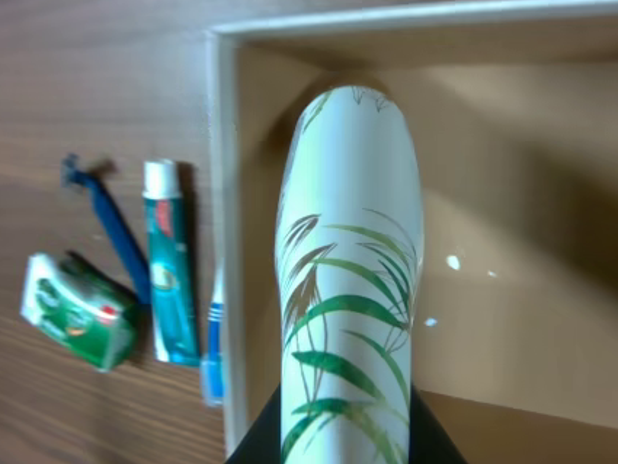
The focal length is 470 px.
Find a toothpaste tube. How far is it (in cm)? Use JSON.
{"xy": [169, 268], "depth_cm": 30.8}
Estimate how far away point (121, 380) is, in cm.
36.7
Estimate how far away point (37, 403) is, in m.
0.413
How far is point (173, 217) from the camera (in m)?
0.303
